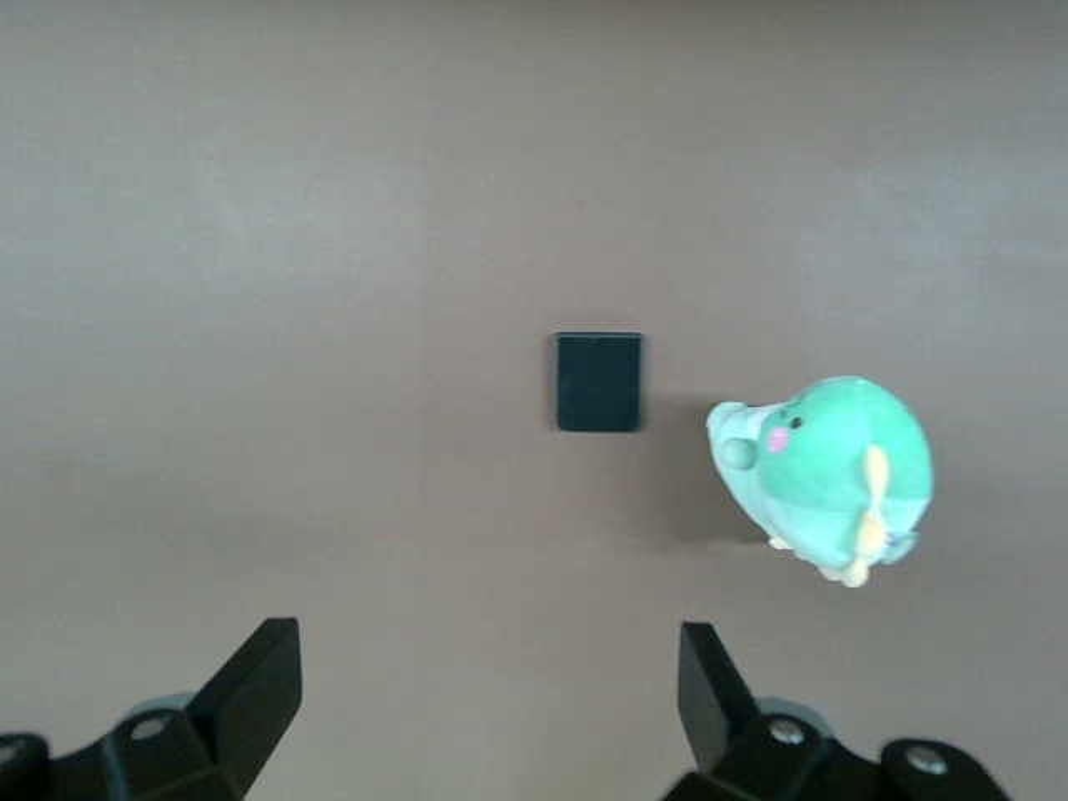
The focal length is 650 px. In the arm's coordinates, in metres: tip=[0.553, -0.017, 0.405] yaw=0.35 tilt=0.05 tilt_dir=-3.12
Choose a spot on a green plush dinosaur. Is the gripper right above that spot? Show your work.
Green plush dinosaur: pixel (826, 469)
Where the gripper would land: (542, 424)
Offset right in the image ≈ 0.178 m
Offset up in the image ≈ -0.008 m
Image right, in the arm's axes = (cos(yaw), sin(yaw)) = (cos(0.35), sin(0.35)) = (0.939, 0.343)
Image up, in the arm's axes = (-sin(yaw), cos(yaw)) = (-0.343, 0.939)
Move = offset right · image right + offset up · image up = 0.178 · (0.939, 0.343) + (-0.008) · (-0.343, 0.939) = (0.170, 0.054) m
Target = tip + move = (0.553, -0.017) + (0.170, 0.054) = (0.723, 0.037) m
Length of the move = √(0.170² + 0.054²) = 0.178 m
Lined up (within 0.02 m)? 0.178 ≥ 0.02, so no
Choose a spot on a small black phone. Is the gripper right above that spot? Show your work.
Small black phone: pixel (599, 381)
Where the gripper would land: (542, 424)
Offset right in the image ≈ 0.050 m
Offset up in the image ≈ 0.037 m
Image right, in the arm's axes = (cos(yaw), sin(yaw)) = (cos(0.35), sin(0.35)) = (0.939, 0.343)
Image up, in the arm's axes = (-sin(yaw), cos(yaw)) = (-0.343, 0.939)
Move = offset right · image right + offset up · image up = 0.050 · (0.939, 0.343) + 0.037 · (-0.343, 0.939) = (0.034, 0.052) m
Target = tip + move = (0.553, -0.017) + (0.034, 0.052) = (0.587, 0.035) m
Length of the move = √(0.034² + 0.052²) = 0.062 m
Lined up (within 0.02 m)? 0.062 ≥ 0.02, so no
